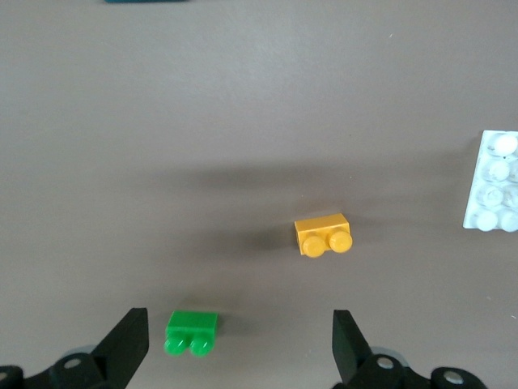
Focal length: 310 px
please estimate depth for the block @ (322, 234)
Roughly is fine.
About 374 mm from the camera.
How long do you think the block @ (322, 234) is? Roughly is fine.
It comes to about 63 mm.
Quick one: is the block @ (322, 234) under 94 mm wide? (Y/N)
Y
